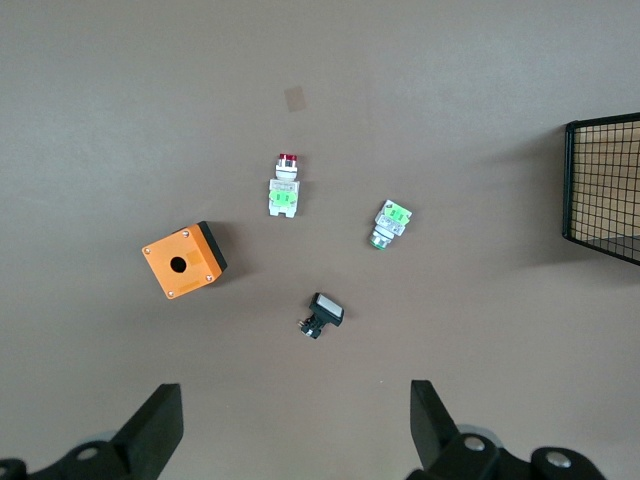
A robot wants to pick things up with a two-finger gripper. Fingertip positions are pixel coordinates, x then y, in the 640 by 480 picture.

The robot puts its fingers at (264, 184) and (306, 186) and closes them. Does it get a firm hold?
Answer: Yes

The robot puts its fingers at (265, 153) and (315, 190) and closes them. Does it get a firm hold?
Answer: Yes

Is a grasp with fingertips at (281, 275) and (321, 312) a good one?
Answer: No

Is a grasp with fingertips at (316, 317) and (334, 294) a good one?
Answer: Yes

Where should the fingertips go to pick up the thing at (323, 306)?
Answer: [[305, 290], [348, 323]]

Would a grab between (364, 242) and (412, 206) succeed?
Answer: Yes

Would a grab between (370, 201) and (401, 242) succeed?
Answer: Yes

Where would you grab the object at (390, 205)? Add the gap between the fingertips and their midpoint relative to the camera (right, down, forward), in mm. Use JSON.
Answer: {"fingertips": [[367, 215], [405, 234]], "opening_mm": 59, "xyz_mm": [88, -26, 534]}

